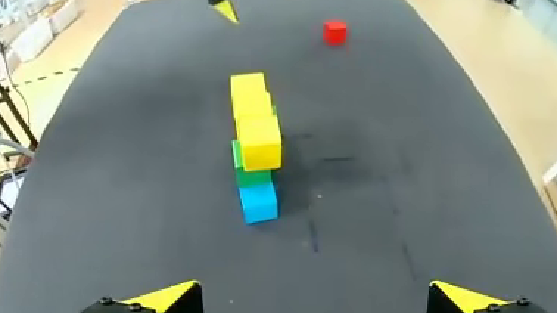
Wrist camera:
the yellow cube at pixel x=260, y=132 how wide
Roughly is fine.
29 mm, roughly.
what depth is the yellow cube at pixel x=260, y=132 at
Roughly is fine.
Roughly 230 mm.
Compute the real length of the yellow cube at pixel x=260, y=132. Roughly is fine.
Around 41 mm long.
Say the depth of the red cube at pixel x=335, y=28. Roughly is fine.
Maybe 463 mm.
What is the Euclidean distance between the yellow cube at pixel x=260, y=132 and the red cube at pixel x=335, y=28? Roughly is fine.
~317 mm
